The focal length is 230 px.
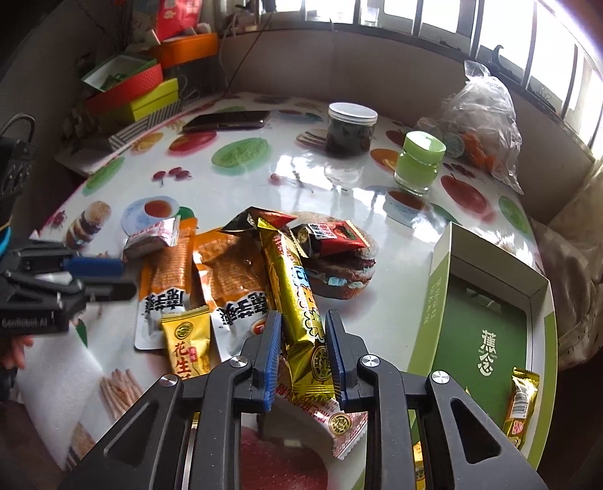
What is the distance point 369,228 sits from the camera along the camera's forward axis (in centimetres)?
21.2

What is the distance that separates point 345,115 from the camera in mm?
260

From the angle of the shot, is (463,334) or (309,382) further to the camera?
(463,334)

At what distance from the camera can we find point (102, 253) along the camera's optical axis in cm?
18.5

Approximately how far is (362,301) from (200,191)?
0.677ft

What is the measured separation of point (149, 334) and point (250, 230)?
0.115 m

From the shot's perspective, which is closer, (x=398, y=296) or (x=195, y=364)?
(x=195, y=364)

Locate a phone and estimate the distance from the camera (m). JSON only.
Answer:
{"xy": [226, 121], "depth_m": 0.352}

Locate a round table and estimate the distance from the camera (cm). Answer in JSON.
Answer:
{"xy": [264, 166], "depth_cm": 27.1}

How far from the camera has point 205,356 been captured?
0.127 meters

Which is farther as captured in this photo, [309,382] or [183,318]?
[183,318]

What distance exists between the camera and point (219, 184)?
24.8 cm

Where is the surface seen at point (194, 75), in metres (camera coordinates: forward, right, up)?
(0.462, -0.305, 0.519)

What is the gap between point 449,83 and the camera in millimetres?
321

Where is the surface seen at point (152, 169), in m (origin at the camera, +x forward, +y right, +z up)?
(0.276, -0.221, 0.130)

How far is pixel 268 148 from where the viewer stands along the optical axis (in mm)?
300

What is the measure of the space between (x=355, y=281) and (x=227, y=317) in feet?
0.327

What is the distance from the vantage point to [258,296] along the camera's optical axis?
158mm

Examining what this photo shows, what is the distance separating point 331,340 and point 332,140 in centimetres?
29.4
